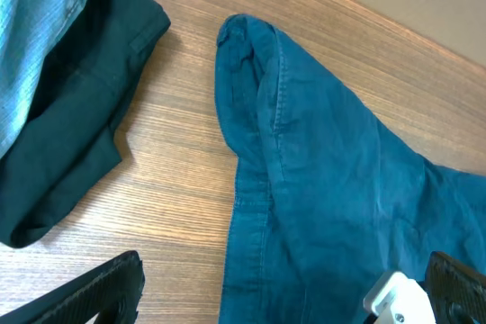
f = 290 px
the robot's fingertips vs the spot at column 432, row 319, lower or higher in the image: higher
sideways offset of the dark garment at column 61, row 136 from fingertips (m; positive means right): -0.19
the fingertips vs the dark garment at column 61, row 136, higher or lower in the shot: lower
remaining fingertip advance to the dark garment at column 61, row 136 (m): 0.16
